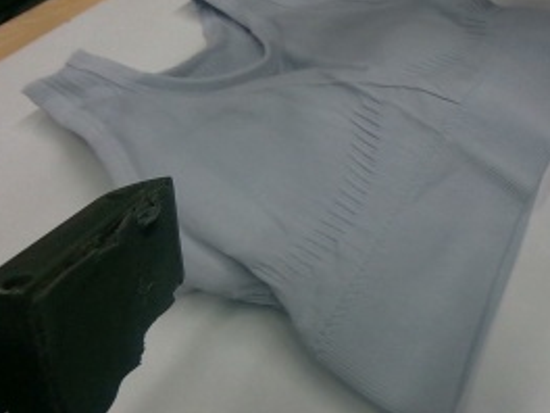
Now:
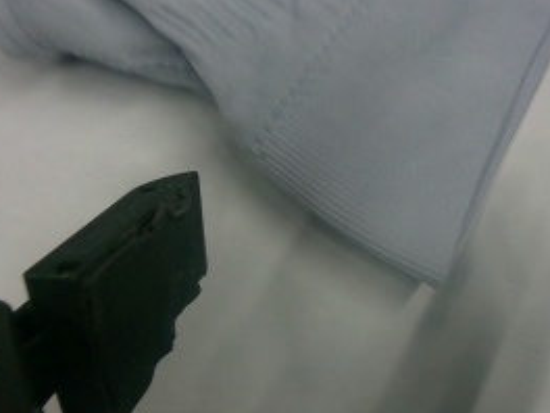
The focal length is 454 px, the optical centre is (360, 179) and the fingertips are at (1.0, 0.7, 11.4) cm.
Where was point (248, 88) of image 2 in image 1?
[310, 307]
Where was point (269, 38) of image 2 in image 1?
[322, 273]
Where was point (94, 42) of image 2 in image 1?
[216, 283]
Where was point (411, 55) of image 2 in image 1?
[412, 272]
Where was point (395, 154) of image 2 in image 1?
[407, 343]
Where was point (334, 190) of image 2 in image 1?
[367, 372]
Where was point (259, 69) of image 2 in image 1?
[316, 294]
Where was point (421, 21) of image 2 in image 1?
[417, 249]
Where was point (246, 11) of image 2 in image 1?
[308, 258]
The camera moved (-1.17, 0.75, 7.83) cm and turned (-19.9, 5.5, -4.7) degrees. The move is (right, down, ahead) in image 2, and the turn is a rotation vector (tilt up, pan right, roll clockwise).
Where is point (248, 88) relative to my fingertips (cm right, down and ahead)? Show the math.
Match in image 1: (310, 307)
Lens distortion: small
Corrected for the turn = (310, 307) rotated by (19.9, -5.5, 4.7) degrees = (264, 141)
Shift in y = 141 - 88 = 53 px
Pixels from centre = 141 - 179 = -38 px
Depth = (focal length * move down - pixels from centre * move ahead) / shift = (454 * 0.75 - (-38) * 7.83) / 53 = (340.5 - (-297.54)) / 53 = 638.04 / 53 = 12.0 cm
Right of the camera = (x - centre x) * depth / focal length = (248 - 360) * 12.0 / 454 = -3.0 cm
Down from the camera = (y - centre y) * depth / focal length = (88 - 179) * 12.0 / 454 = -2.4 cm
Offset = (right, down, depth) - fingertips = (-3.0, -2.4, 12.0) - (1.0, 0.7, 11.4) = (-4.0, -3.1, 0.6) cm
Would the fingertips close on that exact spot? no
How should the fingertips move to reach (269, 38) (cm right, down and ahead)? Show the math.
Match in image 1: (322, 273)
Lens distortion: small
Corrected for the turn = (322, 273) rotated by (19.9, -5.5, 4.7) degrees = (277, 109)
Shift in y = 109 - 38 = 71 px
Pixels from centre = 109 - 179 = -70 px
Depth = (focal length * move down - pixels from centre * move ahead) / shift = (454 * 0.75 - (-70) * 7.83) / 71 = (340.5 - (-548.1)) / 71 = 888.6 / 71 = 12.5 cm
Right of the camera = (x - centre x) * depth / focal length = (269 - 360) * 12.5 / 454 = -2.5 cm
Down from the camera = (y - centre y) * depth / focal length = (38 - 179) * 12.5 / 454 = -3.9 cm
Offset = (right, down, depth) - fingertips = (-2.5, -3.9, 12.5) - (1.0, 0.7, 11.4) = (-3.5, -4.6, 1.1) cm
Would the fingertips close on that exact spot? no
